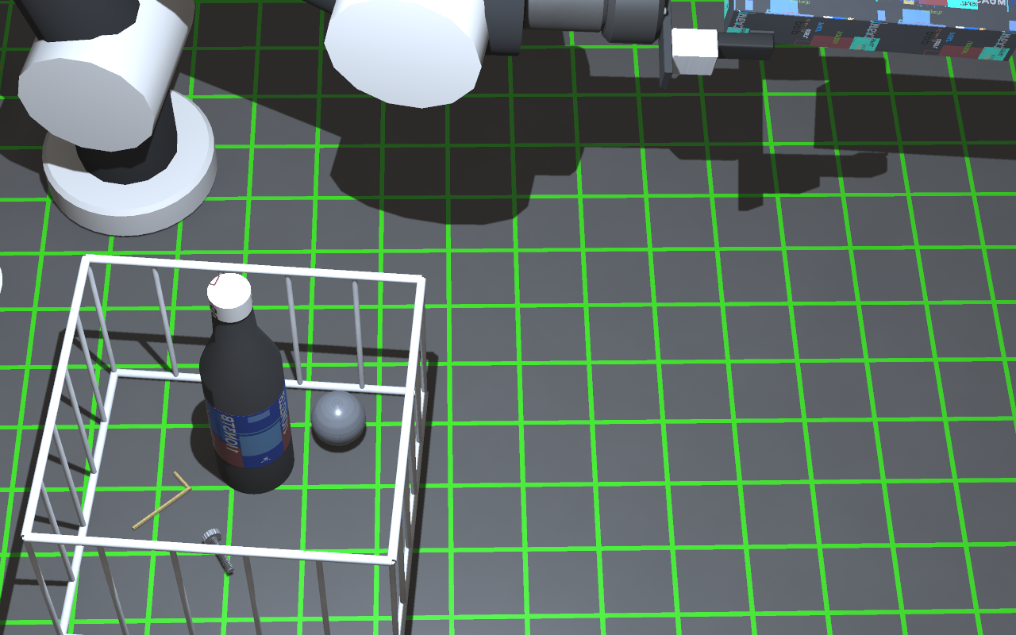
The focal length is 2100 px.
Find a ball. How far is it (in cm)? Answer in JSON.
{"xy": [338, 417], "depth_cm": 160.9}
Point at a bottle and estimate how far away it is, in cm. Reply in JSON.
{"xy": [244, 393], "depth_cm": 149.9}
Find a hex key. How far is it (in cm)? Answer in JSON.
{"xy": [167, 503], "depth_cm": 160.6}
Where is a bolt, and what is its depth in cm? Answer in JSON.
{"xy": [213, 539], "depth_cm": 158.2}
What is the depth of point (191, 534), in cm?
159.5
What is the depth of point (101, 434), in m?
1.634
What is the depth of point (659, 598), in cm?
157.2
